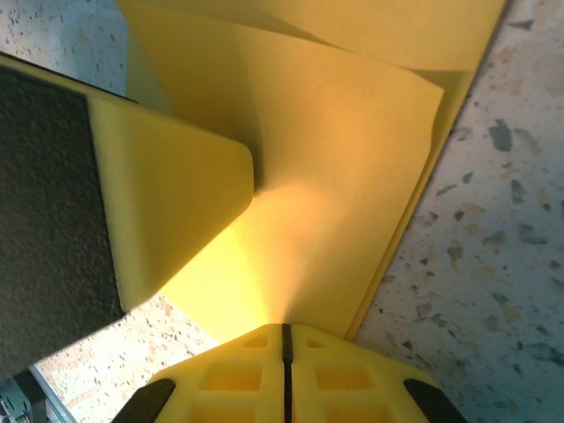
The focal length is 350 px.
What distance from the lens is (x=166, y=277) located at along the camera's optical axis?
6.2 cm

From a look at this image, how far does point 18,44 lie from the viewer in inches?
5.64

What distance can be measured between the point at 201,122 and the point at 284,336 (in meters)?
0.06

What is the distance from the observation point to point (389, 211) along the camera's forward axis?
2.69 inches

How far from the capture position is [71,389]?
0.22 meters

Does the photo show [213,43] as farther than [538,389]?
Yes

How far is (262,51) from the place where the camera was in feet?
0.25

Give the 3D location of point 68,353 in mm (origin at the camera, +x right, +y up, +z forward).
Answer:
(-131, -84, 207)

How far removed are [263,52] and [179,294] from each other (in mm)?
84

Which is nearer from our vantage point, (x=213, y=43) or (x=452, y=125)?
(x=452, y=125)

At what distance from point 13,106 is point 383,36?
5.8cm

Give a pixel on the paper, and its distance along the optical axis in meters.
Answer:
[335,175], 0.073 meters

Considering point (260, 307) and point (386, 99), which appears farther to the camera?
point (260, 307)

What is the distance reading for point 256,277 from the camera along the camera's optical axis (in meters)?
0.10

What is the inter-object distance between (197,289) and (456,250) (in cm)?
8.0

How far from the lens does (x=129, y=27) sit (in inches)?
3.88

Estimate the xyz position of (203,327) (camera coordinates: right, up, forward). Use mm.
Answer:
(-27, -38, 117)

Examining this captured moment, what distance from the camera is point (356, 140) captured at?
68 mm
